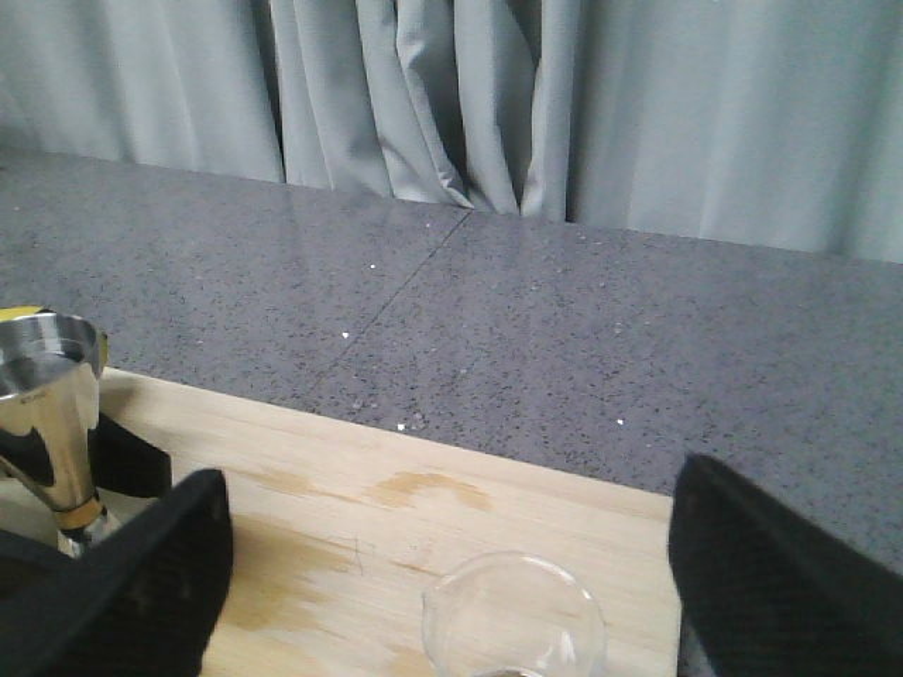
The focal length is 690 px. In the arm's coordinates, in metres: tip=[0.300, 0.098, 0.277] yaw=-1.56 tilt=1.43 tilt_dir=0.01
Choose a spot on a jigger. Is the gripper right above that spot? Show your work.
Jigger: at (51, 351)
Where the gripper would land: below the picture
Gap right in the picture ≈ -0.124 m
Gap up in the picture ≈ 0.099 m
Picture right, in the arm's axes = (cos(yaw), sin(yaw)) = (cos(-1.56), sin(-1.56)) = (0.011, -1.000)
Picture up, in the arm's axes = (-sin(yaw), cos(yaw)) = (1.000, 0.011)
Move = gap right × picture right + gap up × picture up = -0.124 × (0.011, -1.000) + 0.099 × (1.000, 0.011) = (0.098, 0.125) m
New position = tip + move = (0.300, 0.098) + (0.098, 0.125) = (0.398, 0.223) m
Distance to move = √(0.098² + 0.125²) = 0.159 m
Lined up (within 0.02 m)? 0.159 ≥ 0.02, so no
